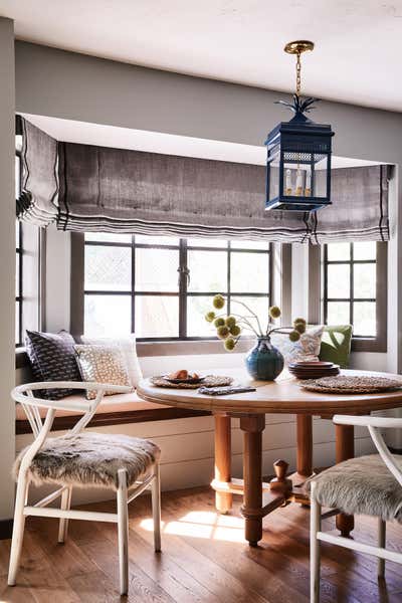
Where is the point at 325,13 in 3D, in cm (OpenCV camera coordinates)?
(62, -144, 294)

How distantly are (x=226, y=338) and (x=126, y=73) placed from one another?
1.79 m

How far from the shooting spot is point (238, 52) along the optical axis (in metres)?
3.42

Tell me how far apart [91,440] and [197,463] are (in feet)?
4.28

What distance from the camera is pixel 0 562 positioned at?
2.66 m

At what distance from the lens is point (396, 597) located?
2342 mm

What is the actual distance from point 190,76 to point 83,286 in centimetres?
159

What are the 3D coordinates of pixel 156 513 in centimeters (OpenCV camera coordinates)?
(-21, 98, 273)

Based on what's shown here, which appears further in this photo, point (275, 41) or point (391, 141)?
point (391, 141)

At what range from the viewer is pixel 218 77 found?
381cm

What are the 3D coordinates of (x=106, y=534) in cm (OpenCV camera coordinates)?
(-48, 119, 300)

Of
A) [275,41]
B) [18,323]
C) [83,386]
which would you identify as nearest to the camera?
[83,386]

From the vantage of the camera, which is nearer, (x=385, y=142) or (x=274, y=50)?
(x=274, y=50)

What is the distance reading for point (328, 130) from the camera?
2930 millimetres

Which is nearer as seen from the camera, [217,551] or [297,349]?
[217,551]

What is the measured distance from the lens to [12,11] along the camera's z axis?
296 centimetres

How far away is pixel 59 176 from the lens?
397 centimetres

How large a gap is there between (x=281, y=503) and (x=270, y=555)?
0.39 metres

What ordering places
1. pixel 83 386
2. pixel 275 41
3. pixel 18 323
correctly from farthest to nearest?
pixel 18 323, pixel 275 41, pixel 83 386

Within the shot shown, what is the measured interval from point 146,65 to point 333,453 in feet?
9.65

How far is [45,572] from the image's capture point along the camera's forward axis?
254 centimetres

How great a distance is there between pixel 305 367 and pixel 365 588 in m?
1.06

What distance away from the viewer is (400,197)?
4.44 meters
